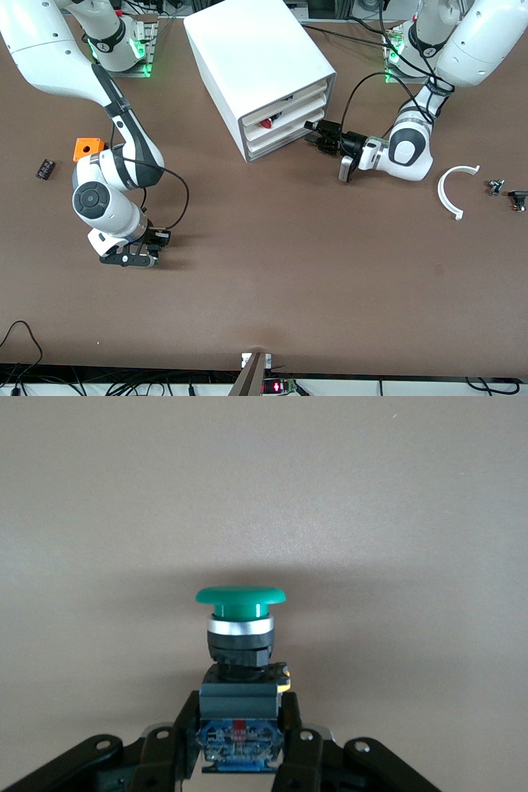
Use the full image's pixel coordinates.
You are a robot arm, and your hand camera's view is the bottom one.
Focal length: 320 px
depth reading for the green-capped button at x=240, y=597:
135 mm
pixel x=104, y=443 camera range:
199 mm
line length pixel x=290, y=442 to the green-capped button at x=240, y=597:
113 mm
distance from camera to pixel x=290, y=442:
193 mm
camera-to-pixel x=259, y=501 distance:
198 mm
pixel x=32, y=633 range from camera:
214 mm
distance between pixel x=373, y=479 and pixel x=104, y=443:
169 mm
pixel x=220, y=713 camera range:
133 mm
